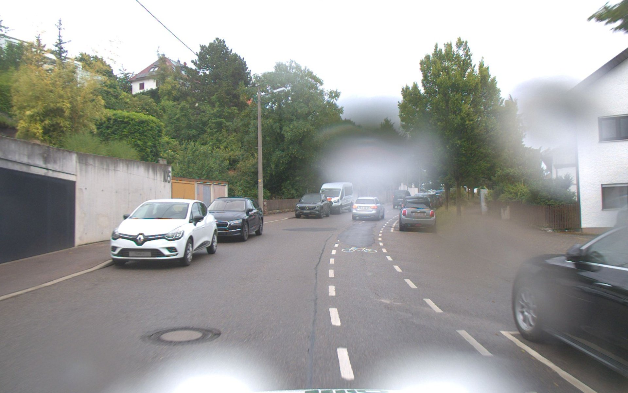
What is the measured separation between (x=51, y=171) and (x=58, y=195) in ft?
2.52

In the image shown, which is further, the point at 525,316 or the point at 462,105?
the point at 462,105

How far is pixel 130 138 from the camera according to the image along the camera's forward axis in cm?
2261

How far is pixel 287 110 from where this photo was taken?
1889 inches

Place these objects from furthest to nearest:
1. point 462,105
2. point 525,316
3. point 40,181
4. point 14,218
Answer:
point 462,105, point 40,181, point 14,218, point 525,316

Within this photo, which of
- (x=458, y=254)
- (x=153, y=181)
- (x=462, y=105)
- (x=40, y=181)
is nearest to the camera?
(x=40, y=181)

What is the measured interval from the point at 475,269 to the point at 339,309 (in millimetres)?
5872

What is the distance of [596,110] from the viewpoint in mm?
22025

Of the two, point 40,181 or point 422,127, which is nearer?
point 40,181

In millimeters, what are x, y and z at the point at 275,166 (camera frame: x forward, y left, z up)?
(46542, 3853, 2243)

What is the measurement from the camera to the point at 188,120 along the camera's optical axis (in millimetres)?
59985

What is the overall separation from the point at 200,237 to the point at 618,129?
17.9m

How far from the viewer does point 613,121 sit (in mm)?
21799

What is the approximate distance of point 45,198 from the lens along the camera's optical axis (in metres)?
14.0

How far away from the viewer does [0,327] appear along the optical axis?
660 centimetres

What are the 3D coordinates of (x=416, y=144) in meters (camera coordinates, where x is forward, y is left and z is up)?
(28.87, -5.32, 2.55)

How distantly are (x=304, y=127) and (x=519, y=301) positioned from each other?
132 feet

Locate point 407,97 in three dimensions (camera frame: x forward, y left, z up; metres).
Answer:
(26.21, -4.38, 4.55)

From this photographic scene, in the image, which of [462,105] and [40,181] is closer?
[40,181]

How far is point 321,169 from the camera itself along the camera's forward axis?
46837mm

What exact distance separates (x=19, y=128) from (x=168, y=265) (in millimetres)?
12925

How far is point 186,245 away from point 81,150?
27.3ft

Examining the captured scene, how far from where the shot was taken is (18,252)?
12.6 m
